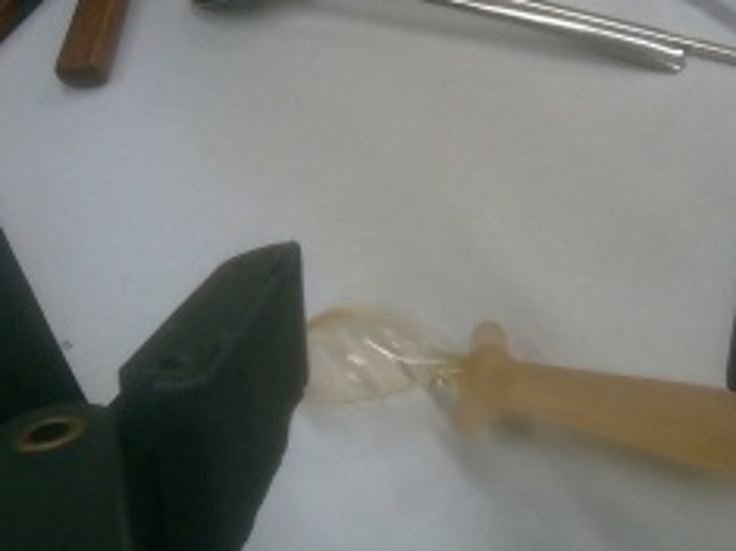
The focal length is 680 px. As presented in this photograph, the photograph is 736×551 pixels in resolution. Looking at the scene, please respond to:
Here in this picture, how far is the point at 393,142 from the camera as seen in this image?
210 mm

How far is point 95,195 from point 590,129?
0.15 meters

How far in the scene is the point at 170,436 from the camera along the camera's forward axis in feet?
0.23

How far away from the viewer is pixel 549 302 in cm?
17.5

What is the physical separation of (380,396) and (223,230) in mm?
72

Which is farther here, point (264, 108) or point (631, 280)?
point (264, 108)

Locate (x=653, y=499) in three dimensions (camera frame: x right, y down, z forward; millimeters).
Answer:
(64, 50, 148)

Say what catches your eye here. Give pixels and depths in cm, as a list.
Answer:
- plastic spoon (577, 399): 14.9 cm

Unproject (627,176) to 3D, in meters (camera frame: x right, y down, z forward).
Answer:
(0.075, -0.028, 0.187)

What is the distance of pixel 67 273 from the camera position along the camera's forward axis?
213 millimetres

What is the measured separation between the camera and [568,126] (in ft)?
0.65

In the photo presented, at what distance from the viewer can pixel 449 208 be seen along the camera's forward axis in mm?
194

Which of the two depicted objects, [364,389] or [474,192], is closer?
[364,389]

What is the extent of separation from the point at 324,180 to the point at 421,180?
0.098 feet

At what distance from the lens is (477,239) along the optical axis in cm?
18.8

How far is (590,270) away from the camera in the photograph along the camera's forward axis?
176 millimetres

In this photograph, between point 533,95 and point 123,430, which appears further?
point 533,95

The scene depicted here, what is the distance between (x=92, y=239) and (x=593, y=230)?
5.83 inches
